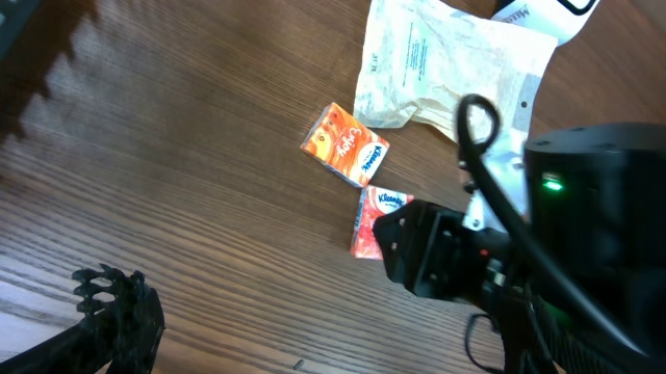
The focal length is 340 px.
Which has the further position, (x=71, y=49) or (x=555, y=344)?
(x=71, y=49)

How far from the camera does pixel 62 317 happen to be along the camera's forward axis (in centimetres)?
28.0

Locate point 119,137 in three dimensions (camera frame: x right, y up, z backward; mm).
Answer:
(-183, 43, -285)

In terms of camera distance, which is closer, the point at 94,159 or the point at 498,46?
the point at 94,159

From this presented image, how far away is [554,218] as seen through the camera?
15.1cm

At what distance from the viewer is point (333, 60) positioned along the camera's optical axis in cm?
34.5

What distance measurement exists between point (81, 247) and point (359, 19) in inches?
13.28

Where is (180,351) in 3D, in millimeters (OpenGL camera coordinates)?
(-143, -153, -312)

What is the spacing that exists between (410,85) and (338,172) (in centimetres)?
11.4

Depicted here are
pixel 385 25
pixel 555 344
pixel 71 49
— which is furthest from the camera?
pixel 385 25

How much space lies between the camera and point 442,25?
1.190 ft

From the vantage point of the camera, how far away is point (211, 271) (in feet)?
1.04

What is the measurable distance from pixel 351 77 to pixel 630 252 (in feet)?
0.92

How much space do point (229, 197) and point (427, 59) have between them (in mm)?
242

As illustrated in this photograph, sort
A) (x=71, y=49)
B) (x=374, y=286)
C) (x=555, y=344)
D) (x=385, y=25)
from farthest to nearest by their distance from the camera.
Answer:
(x=374, y=286) > (x=385, y=25) > (x=71, y=49) > (x=555, y=344)

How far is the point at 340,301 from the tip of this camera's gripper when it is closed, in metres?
0.28

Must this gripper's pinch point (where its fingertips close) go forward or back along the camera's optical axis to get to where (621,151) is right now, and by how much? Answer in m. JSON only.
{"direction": "forward", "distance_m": 0.034}

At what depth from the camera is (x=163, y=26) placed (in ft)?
0.96

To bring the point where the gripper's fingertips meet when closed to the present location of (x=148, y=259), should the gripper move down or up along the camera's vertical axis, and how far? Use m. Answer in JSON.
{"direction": "down", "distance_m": 0.030}

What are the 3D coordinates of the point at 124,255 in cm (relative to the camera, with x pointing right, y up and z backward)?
(-18.3, -5.9, -29.2)

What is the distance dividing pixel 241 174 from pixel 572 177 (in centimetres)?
26.0

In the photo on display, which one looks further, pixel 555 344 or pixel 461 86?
pixel 461 86

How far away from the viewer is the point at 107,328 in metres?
0.07

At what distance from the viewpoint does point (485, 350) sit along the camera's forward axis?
438mm

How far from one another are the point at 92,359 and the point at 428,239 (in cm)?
20.4

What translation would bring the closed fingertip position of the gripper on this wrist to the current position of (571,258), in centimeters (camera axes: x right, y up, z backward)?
(10.7, 0.2, -5.4)

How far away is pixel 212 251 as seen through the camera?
1.039 ft
